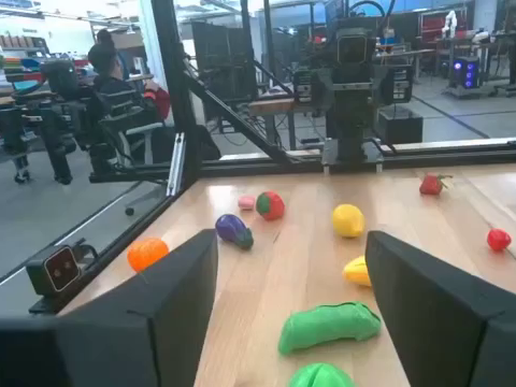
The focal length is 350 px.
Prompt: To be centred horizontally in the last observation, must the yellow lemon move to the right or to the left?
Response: left

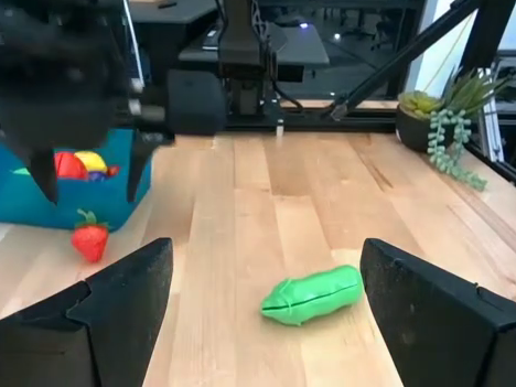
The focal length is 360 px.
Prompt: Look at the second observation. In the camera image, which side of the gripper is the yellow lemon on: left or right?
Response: left

